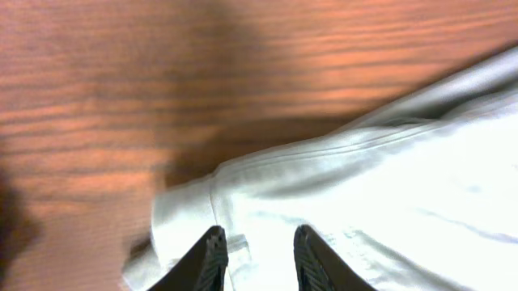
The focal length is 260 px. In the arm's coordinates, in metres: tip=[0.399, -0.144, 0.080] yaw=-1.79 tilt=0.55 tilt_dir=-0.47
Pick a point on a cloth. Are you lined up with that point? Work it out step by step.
Cloth: at (400, 184)
Where the gripper would land: (241, 204)
Offset right in the image ≈ 0.118 m
Offset up in the image ≈ 0.012 m
Image right, in the arm's axes = (cos(yaw), sin(yaw)) = (cos(-1.79), sin(-1.79)) = (-0.217, -0.976)
Image up, in the arm's axes = (-sin(yaw), cos(yaw)) = (0.976, -0.217)
Move = offset right × image right + offset up × image up = 0.118 × (-0.217, -0.976) + 0.012 × (0.976, -0.217) = (-0.014, -0.118) m
Goal = tip + move = (0.399, -0.144) + (-0.014, -0.118) = (0.385, -0.262) m
Distance to move = √((-0.014)² + (-0.118)²) = 0.119 m
Lined up (within 0.02 m)? 0.119 ≥ 0.02, so no
